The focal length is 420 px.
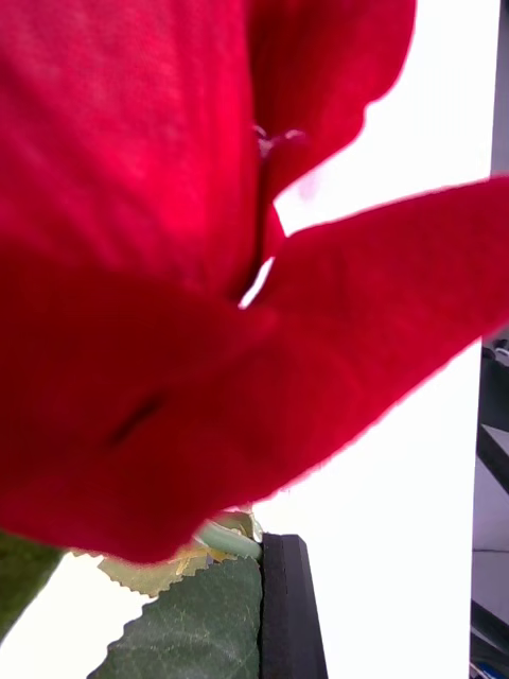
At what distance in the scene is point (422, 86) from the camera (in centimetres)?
26.9

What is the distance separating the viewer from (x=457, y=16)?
10.66 inches

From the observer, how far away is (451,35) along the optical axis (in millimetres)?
271

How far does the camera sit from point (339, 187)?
26.0cm

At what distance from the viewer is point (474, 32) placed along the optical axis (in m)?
0.277
